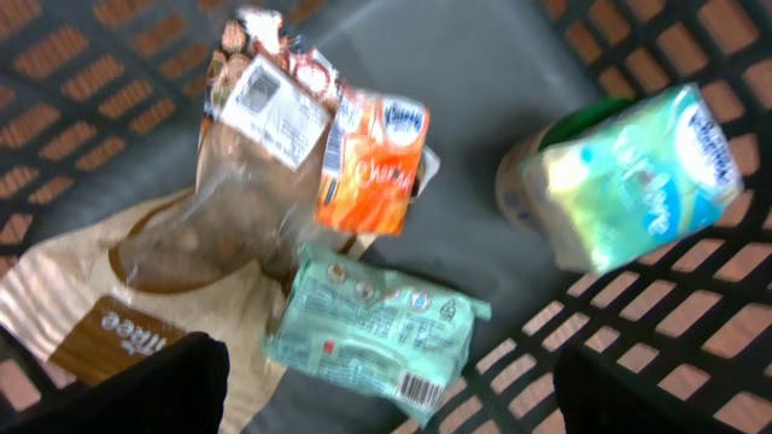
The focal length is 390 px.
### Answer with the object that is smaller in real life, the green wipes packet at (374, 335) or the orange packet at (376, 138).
orange packet

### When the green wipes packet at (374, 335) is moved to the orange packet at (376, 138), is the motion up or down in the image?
up

